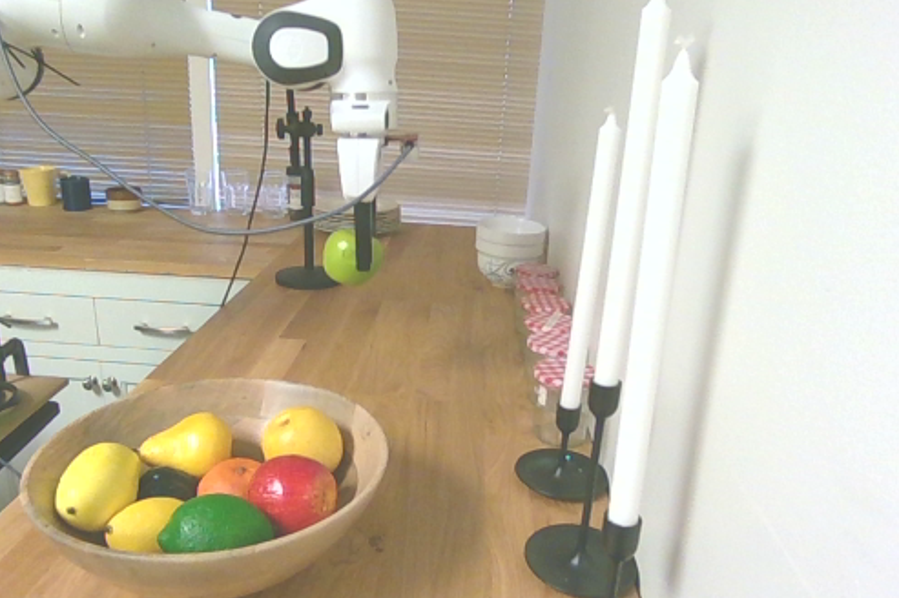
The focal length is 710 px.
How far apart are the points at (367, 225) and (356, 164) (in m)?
0.096
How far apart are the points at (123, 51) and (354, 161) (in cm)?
31.1
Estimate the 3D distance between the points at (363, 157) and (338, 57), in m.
0.125
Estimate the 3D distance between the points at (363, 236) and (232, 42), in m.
0.314
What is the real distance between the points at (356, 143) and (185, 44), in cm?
28.7
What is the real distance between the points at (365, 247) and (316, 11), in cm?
28.8
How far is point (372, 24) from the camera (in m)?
0.838
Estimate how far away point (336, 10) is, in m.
0.835
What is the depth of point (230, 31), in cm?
93.1
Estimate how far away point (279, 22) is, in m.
0.821
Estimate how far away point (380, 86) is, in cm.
86.2
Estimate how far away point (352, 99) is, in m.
0.862
